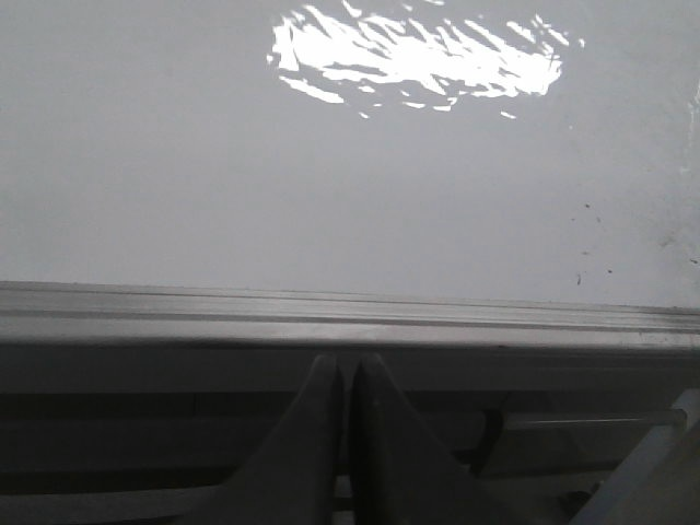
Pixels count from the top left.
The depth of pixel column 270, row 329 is 0.190 meters.
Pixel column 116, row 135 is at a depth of 0.187 meters.
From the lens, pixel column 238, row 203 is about 0.195 meters away.
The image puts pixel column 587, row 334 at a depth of 0.224 meters.
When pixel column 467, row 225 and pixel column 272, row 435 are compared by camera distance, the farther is pixel column 467, row 225.
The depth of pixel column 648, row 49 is 0.251 meters.
